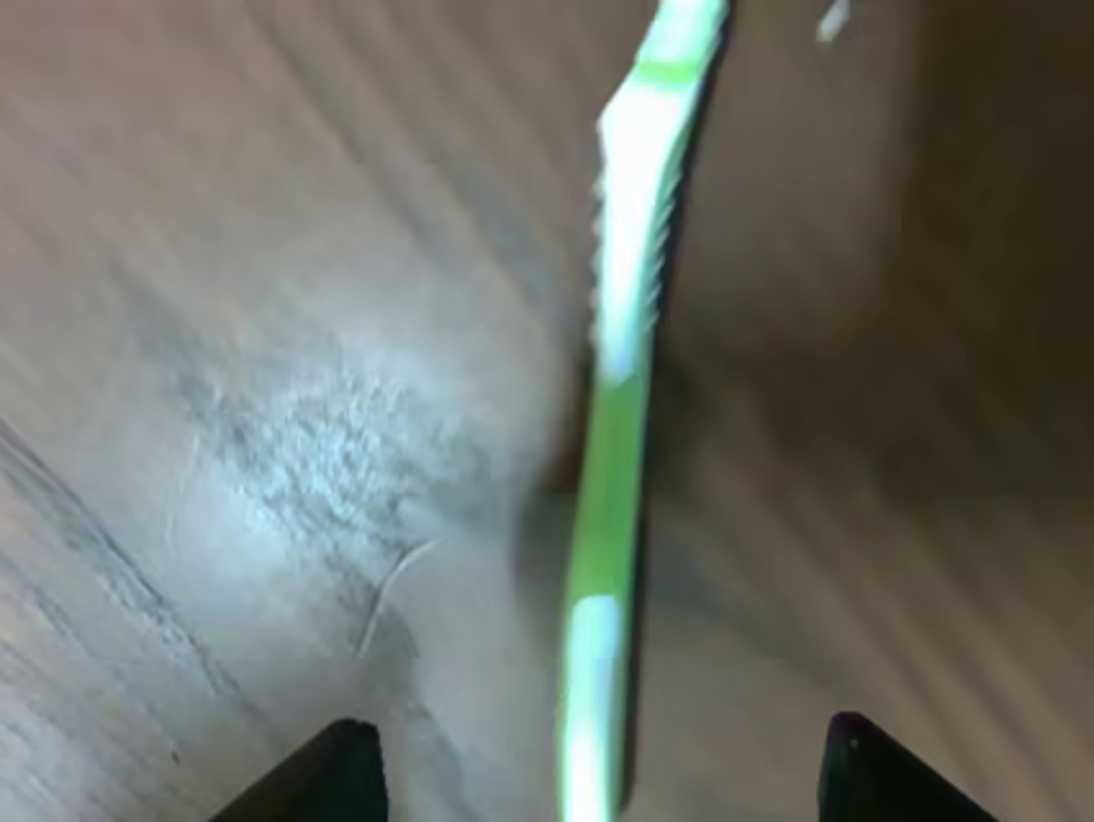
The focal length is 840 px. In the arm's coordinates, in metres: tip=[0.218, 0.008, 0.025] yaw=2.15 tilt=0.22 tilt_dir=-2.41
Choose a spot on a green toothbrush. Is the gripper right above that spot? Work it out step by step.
Green toothbrush: at (651, 114)
Where the gripper would land: (579, 640)
Gap right in the picture ≈ 0.008 m
Gap up in the picture ≈ 0.075 m
Picture right, in the arm's axes = (cos(yaw), sin(yaw)) = (cos(2.15), sin(2.15)) = (-0.547, 0.837)
Picture up, in the arm's axes = (-sin(yaw), cos(yaw)) = (-0.837, -0.547)
Move = gap right · picture right + gap up · picture up = 0.008 · (-0.547, 0.837) + 0.075 · (-0.837, -0.547) = (-0.067, -0.034) m
New position = tip + move = (0.218, 0.008) + (-0.067, -0.034) = (0.151, -0.026) m
Distance to move = √((-0.067)² + (-0.034)²) = 0.075 m
Lined up (within 0.02 m)? 0.075 ≥ 0.02, so no
